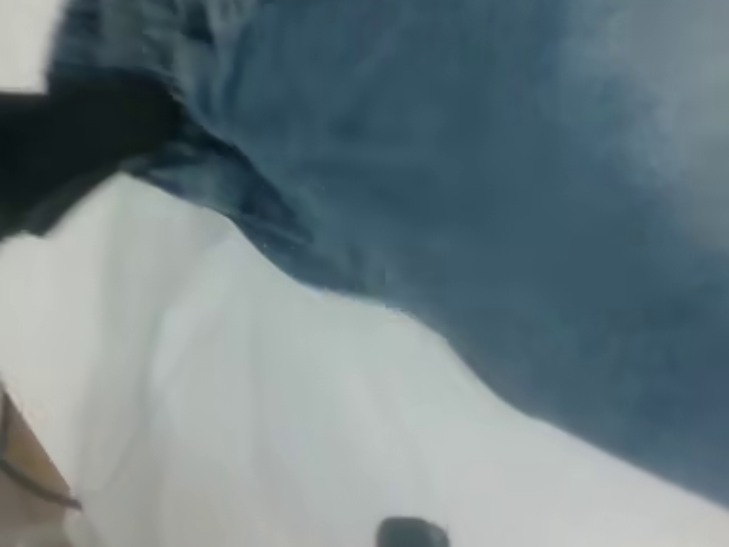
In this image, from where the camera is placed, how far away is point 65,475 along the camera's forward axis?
0.676m

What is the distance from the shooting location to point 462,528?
368 millimetres

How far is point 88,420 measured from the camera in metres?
0.642

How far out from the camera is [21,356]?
732 mm

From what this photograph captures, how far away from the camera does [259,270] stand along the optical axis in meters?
0.475

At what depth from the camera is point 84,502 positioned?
0.653 meters

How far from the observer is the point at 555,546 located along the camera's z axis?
0.331 meters

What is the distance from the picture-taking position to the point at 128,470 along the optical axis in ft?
1.968
